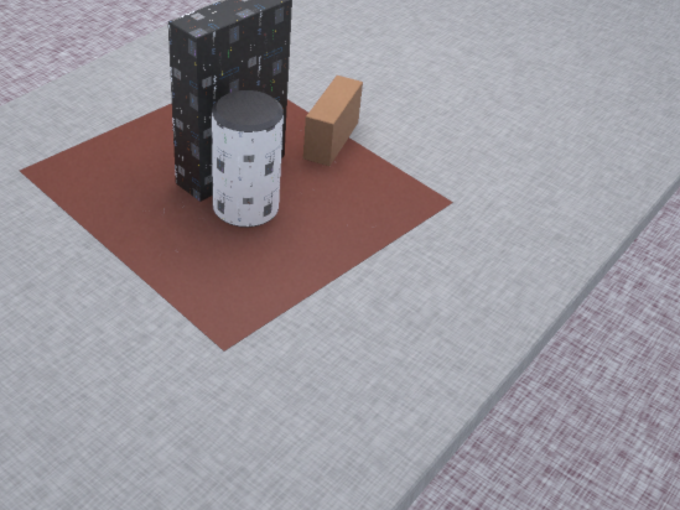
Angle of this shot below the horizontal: 42°
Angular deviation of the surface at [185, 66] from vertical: 0°
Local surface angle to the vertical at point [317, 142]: 0°
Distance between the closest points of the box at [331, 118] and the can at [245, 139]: 0.072 meters
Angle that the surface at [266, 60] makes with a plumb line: 0°
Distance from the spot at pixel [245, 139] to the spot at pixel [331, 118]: 0.155 meters
